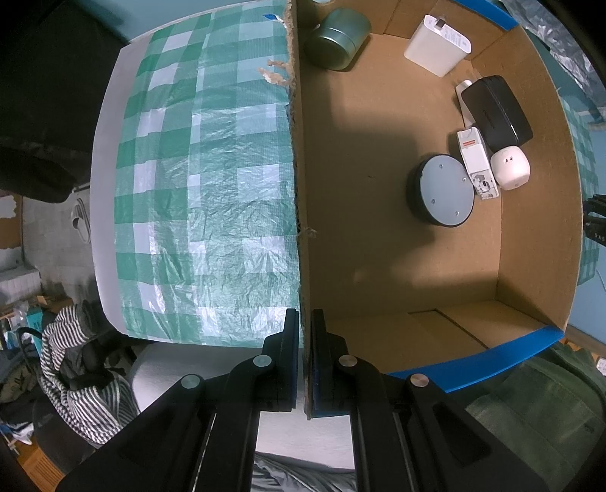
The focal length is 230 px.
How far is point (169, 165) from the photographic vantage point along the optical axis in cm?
17.9

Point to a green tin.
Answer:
[337, 40]

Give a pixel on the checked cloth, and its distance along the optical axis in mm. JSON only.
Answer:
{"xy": [205, 189], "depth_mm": 184}

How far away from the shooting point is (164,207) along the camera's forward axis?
0.609ft

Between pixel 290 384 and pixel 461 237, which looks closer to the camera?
pixel 290 384

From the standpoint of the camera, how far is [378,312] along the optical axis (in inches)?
7.78

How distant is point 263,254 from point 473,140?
0.200m

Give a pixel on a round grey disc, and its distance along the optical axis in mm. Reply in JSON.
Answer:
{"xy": [443, 191], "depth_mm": 153}

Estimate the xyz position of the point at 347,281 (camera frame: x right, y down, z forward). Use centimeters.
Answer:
(3.9, 2.2, 19.3)

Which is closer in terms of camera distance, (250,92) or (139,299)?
(250,92)

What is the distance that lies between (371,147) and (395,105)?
0.179 ft

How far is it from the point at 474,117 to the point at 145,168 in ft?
1.066

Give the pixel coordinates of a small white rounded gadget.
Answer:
(509, 168)

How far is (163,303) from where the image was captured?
0.198 meters

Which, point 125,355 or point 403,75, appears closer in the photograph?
point 403,75

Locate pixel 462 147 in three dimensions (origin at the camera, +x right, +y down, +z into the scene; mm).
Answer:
(129, -86, 138)

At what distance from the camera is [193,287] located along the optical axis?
196mm

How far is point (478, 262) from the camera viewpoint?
0.191 metres

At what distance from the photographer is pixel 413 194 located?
0.597 feet

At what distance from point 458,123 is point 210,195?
255mm

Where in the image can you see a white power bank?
(438, 44)

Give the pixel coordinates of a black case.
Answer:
(496, 112)

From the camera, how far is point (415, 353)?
5.28 inches
